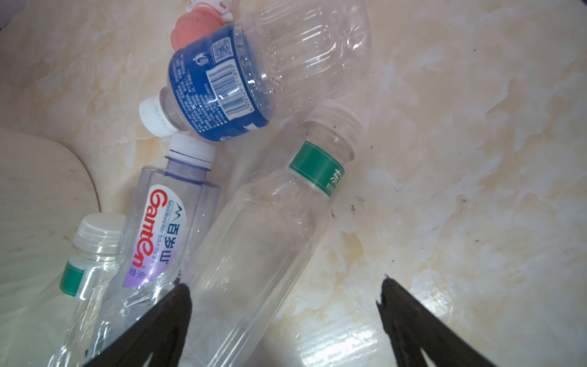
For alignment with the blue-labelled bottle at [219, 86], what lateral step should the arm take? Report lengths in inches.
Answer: Left: 1.7 inches
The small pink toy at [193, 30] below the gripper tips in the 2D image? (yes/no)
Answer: No
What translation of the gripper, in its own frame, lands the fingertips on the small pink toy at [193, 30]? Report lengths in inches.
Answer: Left: 3.1 inches, up: 4.4 inches, forward: 5.4 inches
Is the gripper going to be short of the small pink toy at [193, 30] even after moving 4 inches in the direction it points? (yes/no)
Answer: Yes
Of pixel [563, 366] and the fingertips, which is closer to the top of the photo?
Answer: The fingertips
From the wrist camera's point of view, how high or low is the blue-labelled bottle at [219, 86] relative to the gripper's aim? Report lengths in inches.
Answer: Up: 3.1 inches
